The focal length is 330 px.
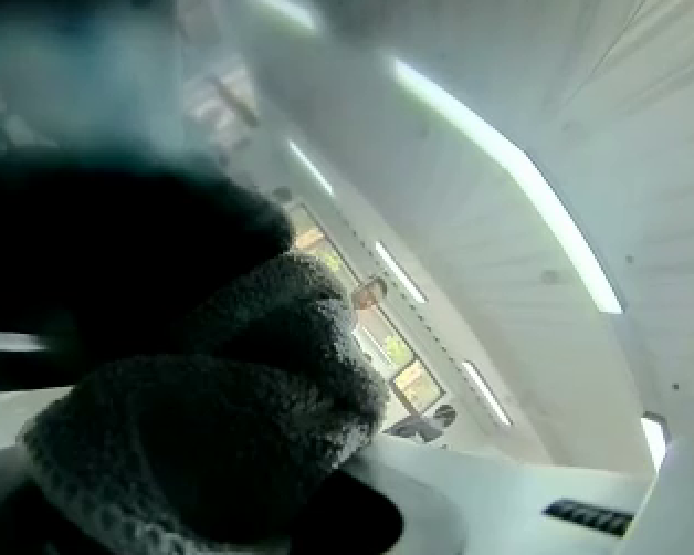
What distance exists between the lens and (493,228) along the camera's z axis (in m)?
3.256

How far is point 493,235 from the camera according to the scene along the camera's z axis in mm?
3312

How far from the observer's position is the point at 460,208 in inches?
133.09

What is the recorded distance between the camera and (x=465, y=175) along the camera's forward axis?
3.010 metres

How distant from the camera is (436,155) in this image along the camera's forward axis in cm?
306.3

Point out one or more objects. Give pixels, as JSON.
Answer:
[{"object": "cloth", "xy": [208, 443]}]
